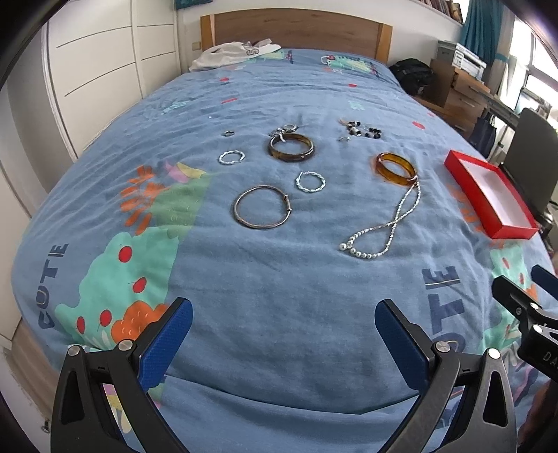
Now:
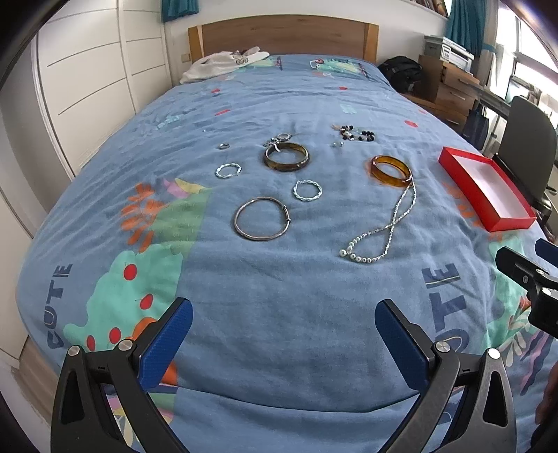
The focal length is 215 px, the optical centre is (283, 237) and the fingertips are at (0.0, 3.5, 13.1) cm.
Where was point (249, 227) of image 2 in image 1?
[249, 215]
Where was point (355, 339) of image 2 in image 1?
[351, 336]
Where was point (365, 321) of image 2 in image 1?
[362, 318]
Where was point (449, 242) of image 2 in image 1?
[451, 244]
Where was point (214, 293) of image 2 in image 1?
[208, 280]
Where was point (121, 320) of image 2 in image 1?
[113, 302]
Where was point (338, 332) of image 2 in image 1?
[333, 328]
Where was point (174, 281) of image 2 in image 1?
[168, 265]
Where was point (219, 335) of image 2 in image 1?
[211, 324]
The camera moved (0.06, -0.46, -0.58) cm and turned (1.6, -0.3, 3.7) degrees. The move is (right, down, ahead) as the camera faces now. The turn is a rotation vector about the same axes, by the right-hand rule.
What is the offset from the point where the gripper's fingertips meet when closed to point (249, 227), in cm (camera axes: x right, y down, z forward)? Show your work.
Match in image 1: (249, 215)
Lens distortion: small
With the camera's turn undone = (249, 215) rotated by (-1.6, 0.3, -3.7) degrees = (249, 223)
Shift in y = 223 - 227 = -4 px, too small to triangulate
Depth by eye ≈ 24.7 cm
Right of the camera = (x - centre x) · depth / focal length = (249 - 283) · 24.7 / 215 = -3.9 cm
Down from the camera = (y - centre y) · depth / focal length = (227 - 237) · 24.7 / 215 = -1.1 cm
Offset = (right, down, depth) - fingertips = (-3.9, -1.1, 24.7) - (0.0, 3.5, 13.1) = (-3.9, -4.6, 11.6) cm
Is that point where the fingertips would close? no
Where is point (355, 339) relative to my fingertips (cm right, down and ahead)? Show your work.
Match in image 1: (351, 336)
Lens distortion: too large to triangulate
Depth by eye ≈ 16.6 cm
Right of the camera ≈ 6.4 cm
Down from the camera ≈ 9.0 cm
Offset = (right, down, depth) - fingertips = (6.4, 9.0, 16.6) - (0.0, 3.5, 13.1) = (6.4, 5.5, 3.5) cm
Is that point where the fingertips would close? no
